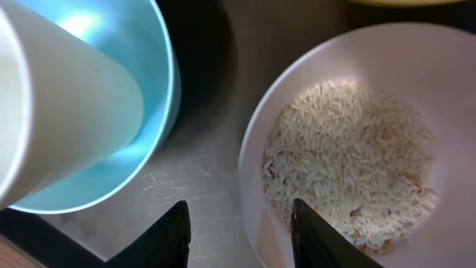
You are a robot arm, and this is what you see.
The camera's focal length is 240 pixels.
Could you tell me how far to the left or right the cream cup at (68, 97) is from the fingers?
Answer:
left: 0.053 metres
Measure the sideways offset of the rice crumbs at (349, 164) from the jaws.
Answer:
right: 0.063 metres
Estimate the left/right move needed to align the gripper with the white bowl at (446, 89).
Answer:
right: 0.103 metres
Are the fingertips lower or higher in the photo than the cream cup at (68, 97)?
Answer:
lower
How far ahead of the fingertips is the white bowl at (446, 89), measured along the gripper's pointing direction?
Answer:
0.044 metres
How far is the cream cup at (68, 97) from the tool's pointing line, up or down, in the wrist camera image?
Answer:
up: 0.050 metres
